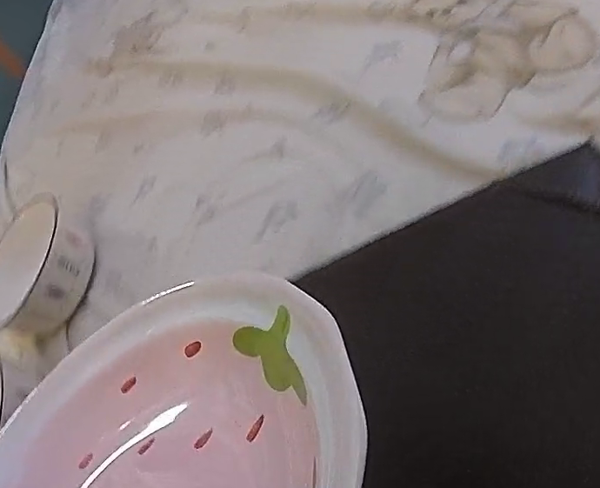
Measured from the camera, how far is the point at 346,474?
98 mm

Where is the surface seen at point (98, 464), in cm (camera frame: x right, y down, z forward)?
(-7.7, 8.0, 17.9)

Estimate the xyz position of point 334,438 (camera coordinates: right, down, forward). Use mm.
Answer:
(8, 42, 110)

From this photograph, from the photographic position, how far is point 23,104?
691 mm

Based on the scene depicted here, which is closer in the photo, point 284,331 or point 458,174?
point 284,331

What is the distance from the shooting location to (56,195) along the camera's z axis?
0.490 m

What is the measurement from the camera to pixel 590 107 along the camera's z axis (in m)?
0.226

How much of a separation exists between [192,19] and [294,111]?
23.0 cm

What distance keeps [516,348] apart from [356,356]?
0.239 ft

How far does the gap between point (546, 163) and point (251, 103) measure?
21.7 centimetres

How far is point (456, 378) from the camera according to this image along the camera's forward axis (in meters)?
0.205

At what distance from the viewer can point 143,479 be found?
17.0cm

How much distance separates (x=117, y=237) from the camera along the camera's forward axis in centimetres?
39.9

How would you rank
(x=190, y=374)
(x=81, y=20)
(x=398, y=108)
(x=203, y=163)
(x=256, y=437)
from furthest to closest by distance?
(x=81, y=20) > (x=203, y=163) > (x=398, y=108) > (x=190, y=374) > (x=256, y=437)

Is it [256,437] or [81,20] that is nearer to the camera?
[256,437]

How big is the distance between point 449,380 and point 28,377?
10.85 inches

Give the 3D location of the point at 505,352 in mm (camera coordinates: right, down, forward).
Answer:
(82, 40, 199)

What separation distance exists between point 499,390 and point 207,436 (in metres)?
0.113

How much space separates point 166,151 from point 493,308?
0.963 feet

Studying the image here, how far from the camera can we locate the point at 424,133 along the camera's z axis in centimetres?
27.8

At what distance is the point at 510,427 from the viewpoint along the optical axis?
183mm

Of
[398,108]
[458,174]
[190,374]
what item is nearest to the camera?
[190,374]

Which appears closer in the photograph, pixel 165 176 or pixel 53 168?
pixel 165 176
